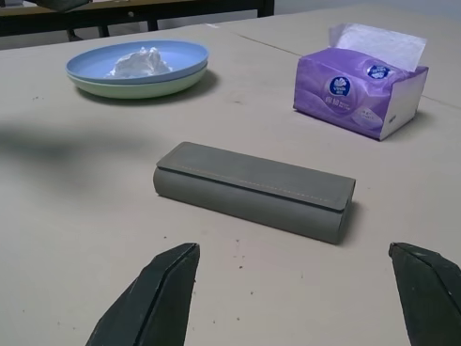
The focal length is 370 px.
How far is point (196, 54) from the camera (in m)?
0.54
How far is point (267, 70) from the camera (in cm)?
57.4
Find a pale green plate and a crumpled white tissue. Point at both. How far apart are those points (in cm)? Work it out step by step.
Pale green plate: pixel (161, 88), depth ≈ 44.7 cm
Crumpled white tissue: pixel (143, 62), depth ≈ 44.8 cm
Offset across the image ≈ 4.0 cm
Depth offset = 44.8 − 44.7 = 0.1 cm
Distance = √(offset across the image² + depth offset²) = √(4.0² + 0.1²) = 4.0 cm
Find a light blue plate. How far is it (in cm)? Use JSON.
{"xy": [91, 62], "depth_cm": 51.6}
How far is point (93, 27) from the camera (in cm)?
116.2
